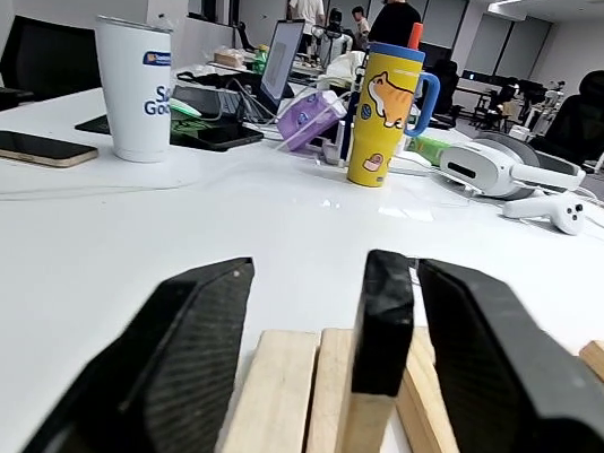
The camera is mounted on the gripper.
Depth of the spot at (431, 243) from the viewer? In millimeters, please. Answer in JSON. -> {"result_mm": 407}
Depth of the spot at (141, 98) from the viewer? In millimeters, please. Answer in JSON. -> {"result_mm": 463}
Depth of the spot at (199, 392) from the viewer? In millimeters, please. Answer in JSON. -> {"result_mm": 68}
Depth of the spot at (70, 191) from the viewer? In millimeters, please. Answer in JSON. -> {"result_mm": 386}
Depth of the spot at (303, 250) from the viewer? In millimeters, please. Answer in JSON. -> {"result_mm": 348}
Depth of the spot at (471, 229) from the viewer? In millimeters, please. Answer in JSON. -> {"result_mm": 469}
